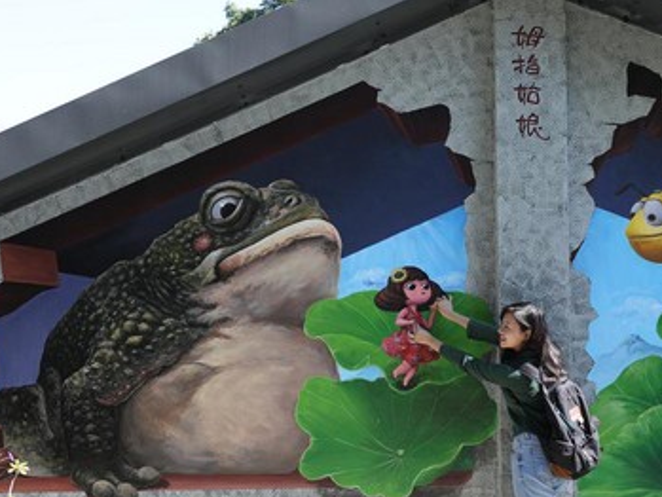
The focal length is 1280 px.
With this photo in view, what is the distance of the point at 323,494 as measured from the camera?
7.25 m

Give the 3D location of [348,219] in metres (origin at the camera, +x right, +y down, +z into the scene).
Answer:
(0.10, -0.17, 7.38)

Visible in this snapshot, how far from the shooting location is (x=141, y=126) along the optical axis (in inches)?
273

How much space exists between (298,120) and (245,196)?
0.54m

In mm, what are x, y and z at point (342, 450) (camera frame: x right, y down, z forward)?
(64, 1143, 7217)

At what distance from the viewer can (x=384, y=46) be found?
731 cm

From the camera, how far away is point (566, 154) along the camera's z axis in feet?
23.2

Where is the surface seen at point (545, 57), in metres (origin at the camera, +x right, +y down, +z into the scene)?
(1.19, -1.05, 7.12)

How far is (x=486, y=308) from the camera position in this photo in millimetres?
7140

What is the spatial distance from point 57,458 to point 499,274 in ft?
9.13

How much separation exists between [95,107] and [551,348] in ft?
8.81

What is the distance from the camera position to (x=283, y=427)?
24.1 ft

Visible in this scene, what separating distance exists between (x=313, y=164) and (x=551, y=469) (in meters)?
2.22

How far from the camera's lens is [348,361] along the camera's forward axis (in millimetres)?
7258

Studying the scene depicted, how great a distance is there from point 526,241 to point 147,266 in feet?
7.22

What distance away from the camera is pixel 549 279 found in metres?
6.98

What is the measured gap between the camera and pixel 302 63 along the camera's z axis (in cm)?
708

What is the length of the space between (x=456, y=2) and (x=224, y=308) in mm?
2183
